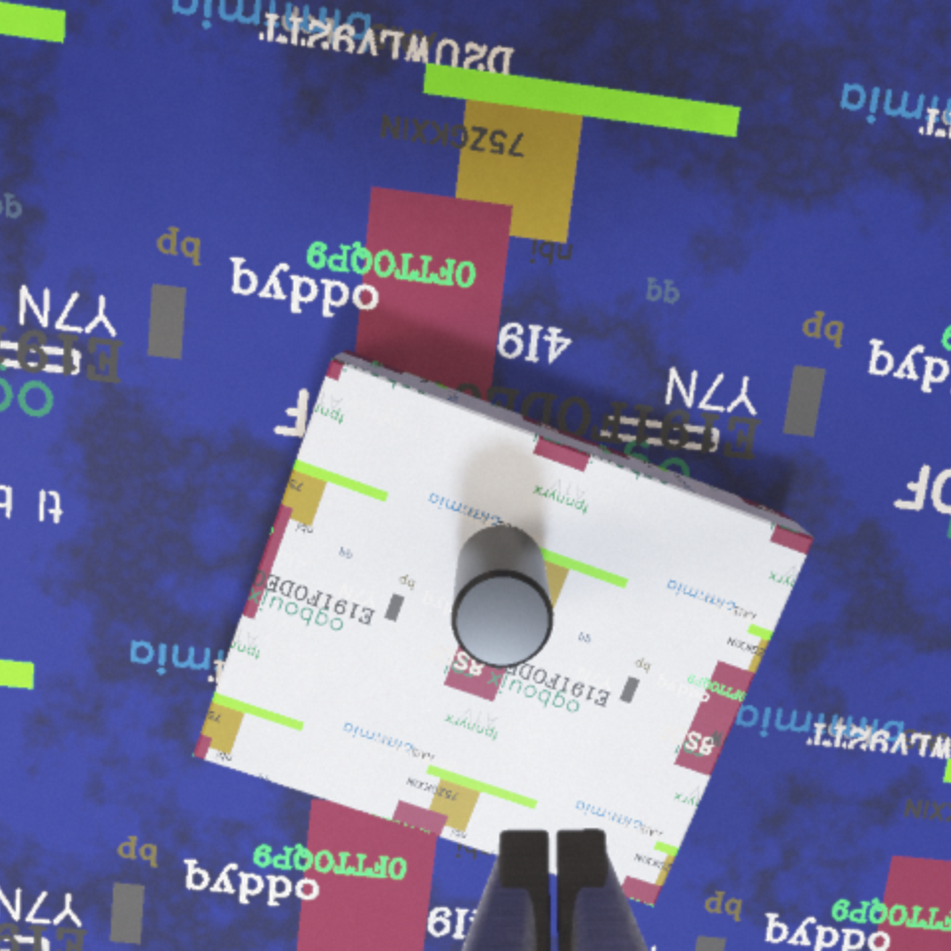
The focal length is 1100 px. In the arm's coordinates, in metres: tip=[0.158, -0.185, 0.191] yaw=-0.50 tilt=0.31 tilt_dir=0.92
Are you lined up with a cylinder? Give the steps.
Cylinder: at (502, 599)
Going straight down, the gripper lands at: (526, 614)
Offset right in the picture ≈ -0.006 m
Offset up in the picture ≈ 0.004 m
Picture right, in the arm's axes = (cos(yaw), sin(yaw)) = (cos(-0.50), sin(-0.50)) = (0.878, -0.479)
Picture up, in the arm's axes = (-sin(yaw), cos(yaw)) = (0.479, 0.878)
Move = offset right * picture right + offset up * picture up = -0.006 * (0.878, -0.479) + 0.004 * (0.479, 0.878) = (-0.003, 0.006) m
New position = tip + move = (0.158, -0.185) + (-0.003, 0.006) = (0.155, -0.179) m
Distance to move = sqrt((-0.003)^2 + 0.006^2) = 0.007 m
Lined up (within 0.02 m)? 0.007 < 0.02, so yes
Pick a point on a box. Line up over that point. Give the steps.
Box: at (460, 732)
Going straight down, the gripper lands at: (526, 614)
Offset right in the picture ≈ -0.018 m
Offset up in the picture ≈ -0.048 m
Picture right, in the arm's axes = (cos(yaw), sin(yaw)) = (cos(-0.50), sin(-0.50)) = (0.878, -0.479)
Picture up, in the arm's axes = (-sin(yaw), cos(yaw)) = (0.479, 0.878)
Move = offset right * picture right + offset up * picture up = -0.018 * (0.878, -0.479) + (-0.048) * (0.479, 0.878) = (-0.039, -0.034) m
New position = tip + move = (0.158, -0.185) + (-0.039, -0.034) = (0.119, -0.219) m
Distance to move = sqrt((-0.039)^2 + (-0.034)^2) = 0.052 m
Lined up already (within 0.02 m)? 0.052 >= 0.02, so no
